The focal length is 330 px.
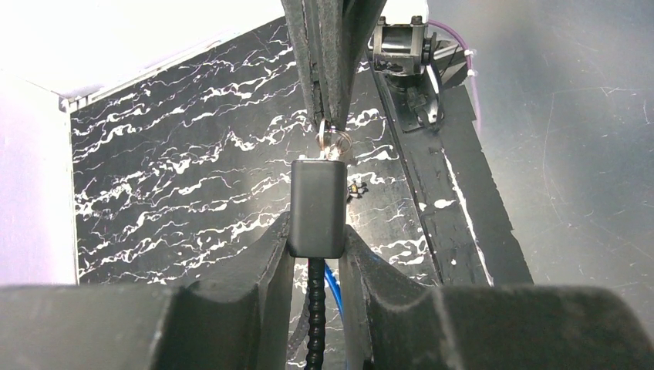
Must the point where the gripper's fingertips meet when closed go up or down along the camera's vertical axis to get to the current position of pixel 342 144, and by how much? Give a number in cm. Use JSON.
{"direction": "up", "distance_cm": 3.4}

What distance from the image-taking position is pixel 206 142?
0.67 meters

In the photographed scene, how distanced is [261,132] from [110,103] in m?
0.41

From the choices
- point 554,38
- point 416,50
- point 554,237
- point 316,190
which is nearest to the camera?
point 316,190

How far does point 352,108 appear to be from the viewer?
59.4cm

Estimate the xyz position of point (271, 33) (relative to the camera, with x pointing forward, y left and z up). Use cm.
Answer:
(67.4, 10.1, 31.4)

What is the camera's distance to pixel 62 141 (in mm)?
782

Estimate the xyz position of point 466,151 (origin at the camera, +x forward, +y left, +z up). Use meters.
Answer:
(0.525, -0.229, 0.058)

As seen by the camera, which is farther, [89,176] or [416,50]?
[89,176]

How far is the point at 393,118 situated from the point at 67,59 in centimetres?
71.3

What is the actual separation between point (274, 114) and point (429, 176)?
306 millimetres

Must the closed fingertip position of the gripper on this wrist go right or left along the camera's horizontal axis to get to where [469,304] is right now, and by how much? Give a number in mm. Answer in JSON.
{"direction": "right", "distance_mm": 17}

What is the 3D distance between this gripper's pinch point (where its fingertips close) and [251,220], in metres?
0.48

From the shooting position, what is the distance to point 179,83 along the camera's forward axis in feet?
2.35

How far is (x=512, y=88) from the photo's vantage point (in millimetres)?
523

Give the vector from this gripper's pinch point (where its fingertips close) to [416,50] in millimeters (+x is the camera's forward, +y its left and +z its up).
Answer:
(289, -128, 200)

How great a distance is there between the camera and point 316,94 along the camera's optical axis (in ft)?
0.37

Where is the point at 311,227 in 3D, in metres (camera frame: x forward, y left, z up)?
(0.102, 0.003, -0.012)

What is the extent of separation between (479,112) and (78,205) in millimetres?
837

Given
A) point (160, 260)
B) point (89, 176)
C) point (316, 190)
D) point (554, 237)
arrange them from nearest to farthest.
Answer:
point (316, 190), point (554, 237), point (160, 260), point (89, 176)

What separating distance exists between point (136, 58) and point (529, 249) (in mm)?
870

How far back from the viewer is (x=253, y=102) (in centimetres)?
65.5

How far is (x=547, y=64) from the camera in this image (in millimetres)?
515

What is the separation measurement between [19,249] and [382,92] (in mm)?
747

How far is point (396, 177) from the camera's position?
549 millimetres

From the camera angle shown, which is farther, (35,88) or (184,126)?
(35,88)

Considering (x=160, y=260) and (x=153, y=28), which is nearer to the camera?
(x=160, y=260)
